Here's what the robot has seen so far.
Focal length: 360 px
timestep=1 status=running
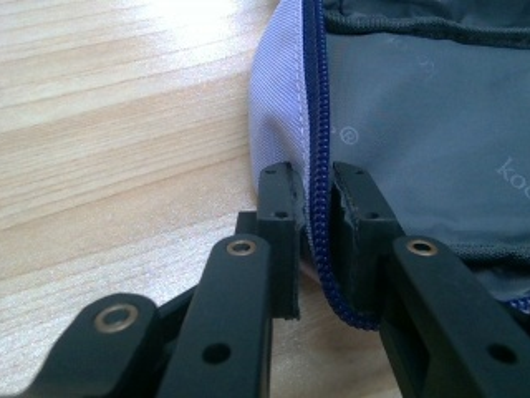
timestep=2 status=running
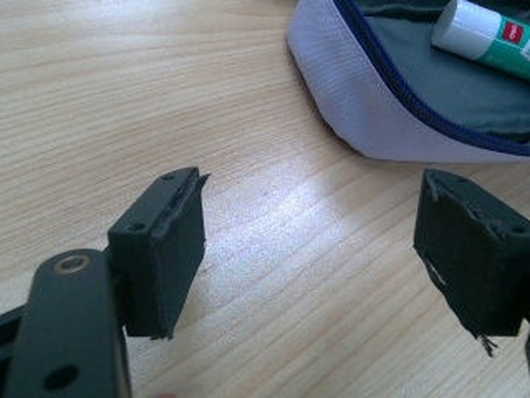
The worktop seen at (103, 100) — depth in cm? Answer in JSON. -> {"result_cm": 15.5}
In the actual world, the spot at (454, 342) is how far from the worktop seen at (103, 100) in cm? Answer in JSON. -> {"result_cm": 17.0}
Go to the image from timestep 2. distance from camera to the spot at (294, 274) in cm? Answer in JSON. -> {"result_cm": 13.3}
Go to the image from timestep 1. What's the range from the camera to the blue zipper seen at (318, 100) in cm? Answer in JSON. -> {"result_cm": 8.3}
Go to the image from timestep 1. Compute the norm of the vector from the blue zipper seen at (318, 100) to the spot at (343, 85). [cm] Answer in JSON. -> {"result_cm": 4.6}
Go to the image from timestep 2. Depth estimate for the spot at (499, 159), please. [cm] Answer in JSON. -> {"result_cm": 14.2}
